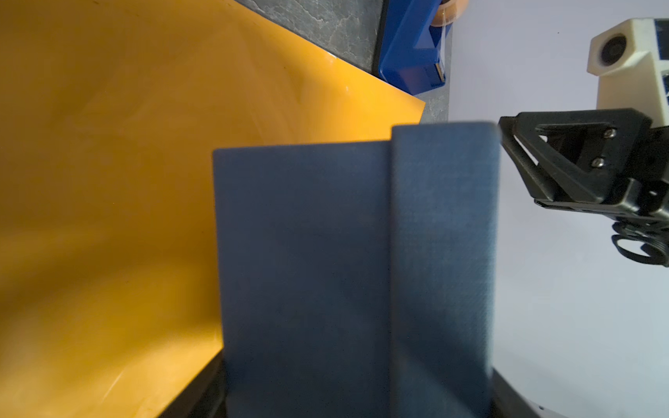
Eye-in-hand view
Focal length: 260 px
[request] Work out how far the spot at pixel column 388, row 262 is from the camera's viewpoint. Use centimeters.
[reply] 6.9cm or so.
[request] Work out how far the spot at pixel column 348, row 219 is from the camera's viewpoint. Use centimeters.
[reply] Roughly 7.0cm from the viewpoint.
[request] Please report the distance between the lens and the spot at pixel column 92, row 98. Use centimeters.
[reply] Looks like 11.0cm.
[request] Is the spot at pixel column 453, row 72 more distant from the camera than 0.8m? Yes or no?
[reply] No.
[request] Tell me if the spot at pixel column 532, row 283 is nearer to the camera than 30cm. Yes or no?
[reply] No.
